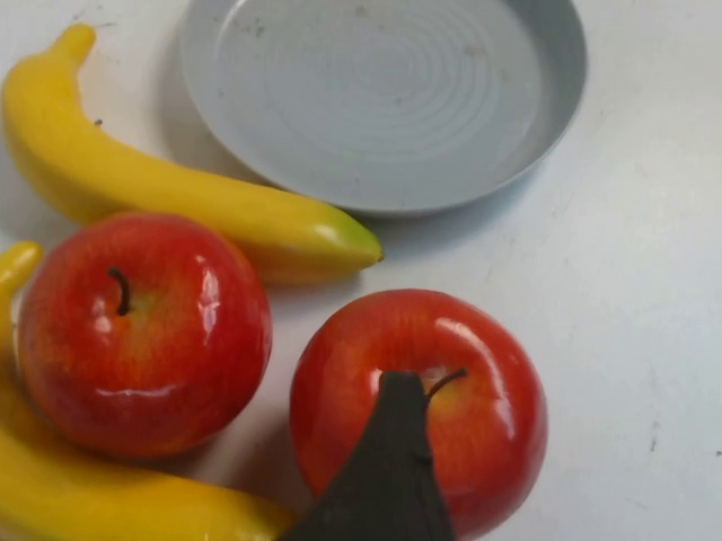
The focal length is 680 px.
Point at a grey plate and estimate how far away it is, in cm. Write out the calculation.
Location: (392, 107)
Opposite edges: (197, 107), (577, 107)
Size in pixels = 577 − 197 = 380 px
True size ≈ 17.2 cm
Depth = focal length × true size / size in pixels = 680 × 17.2 / 380 = 30.8 cm
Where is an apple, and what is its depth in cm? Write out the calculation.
Location: (143, 321)
Opposite edges: (88, 447), (200, 225)
Size in pixels = √((200 − 88)² + (447 − 225)²) = 249 px
True size ≈ 7.7 cm
Depth = focal length × true size / size in pixels = 680 × 7.7 / 249 = 21.0 cm
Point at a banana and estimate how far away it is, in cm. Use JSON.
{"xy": [297, 239], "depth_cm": 26.4}
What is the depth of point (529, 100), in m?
0.33
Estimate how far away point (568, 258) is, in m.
0.29
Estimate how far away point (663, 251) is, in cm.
29.5
